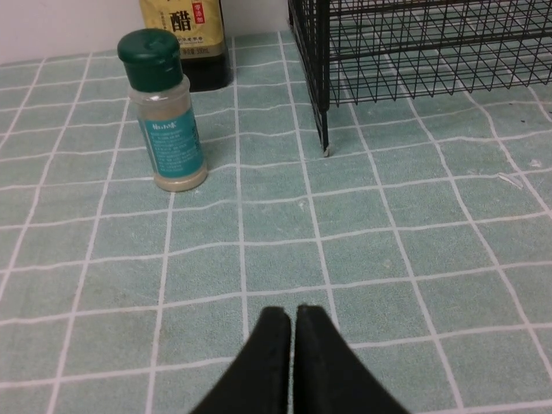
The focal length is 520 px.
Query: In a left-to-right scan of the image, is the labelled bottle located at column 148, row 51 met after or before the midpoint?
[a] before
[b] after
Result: a
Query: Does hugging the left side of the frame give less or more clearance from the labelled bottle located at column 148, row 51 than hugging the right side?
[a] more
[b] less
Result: b
